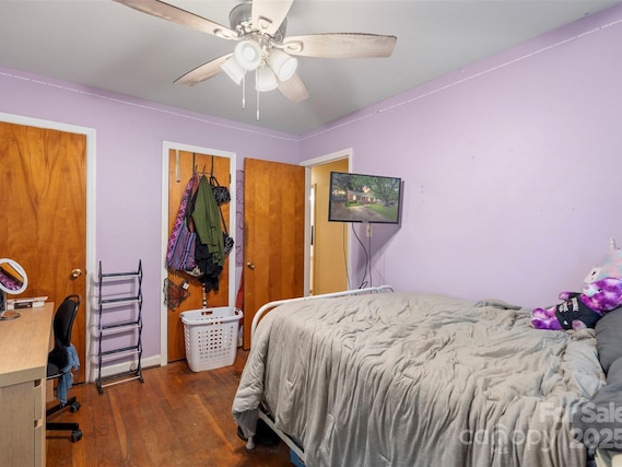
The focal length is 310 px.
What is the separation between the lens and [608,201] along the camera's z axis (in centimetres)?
167

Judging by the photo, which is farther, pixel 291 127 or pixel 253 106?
pixel 291 127

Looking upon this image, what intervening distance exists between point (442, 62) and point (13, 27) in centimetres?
272

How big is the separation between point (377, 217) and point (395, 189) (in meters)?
0.29

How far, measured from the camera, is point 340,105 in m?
2.94

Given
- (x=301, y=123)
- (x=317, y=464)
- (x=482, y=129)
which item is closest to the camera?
(x=317, y=464)

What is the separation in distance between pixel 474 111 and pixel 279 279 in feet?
7.95

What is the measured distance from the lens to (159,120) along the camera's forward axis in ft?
9.47

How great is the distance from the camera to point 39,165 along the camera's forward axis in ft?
7.67

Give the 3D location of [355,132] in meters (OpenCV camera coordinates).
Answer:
(0.44, -1.01, 3.12)

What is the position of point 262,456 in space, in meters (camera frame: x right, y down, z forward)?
(-0.28, 1.28, 1.78)

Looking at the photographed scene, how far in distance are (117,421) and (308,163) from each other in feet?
9.69

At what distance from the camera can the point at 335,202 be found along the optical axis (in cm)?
230

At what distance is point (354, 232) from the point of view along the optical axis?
3.15m

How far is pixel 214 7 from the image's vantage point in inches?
63.9

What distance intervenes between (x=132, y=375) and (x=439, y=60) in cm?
353

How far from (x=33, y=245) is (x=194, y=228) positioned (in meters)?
1.20

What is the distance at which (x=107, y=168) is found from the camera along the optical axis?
263cm

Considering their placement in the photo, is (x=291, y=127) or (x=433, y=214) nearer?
(x=433, y=214)

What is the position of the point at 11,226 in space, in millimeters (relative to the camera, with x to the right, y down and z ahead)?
(-2231, -50, 2248)

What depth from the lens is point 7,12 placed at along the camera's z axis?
167 centimetres

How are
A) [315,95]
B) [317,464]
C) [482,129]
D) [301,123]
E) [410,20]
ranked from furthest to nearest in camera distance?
[301,123], [315,95], [482,129], [410,20], [317,464]

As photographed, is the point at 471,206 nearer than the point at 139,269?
Yes
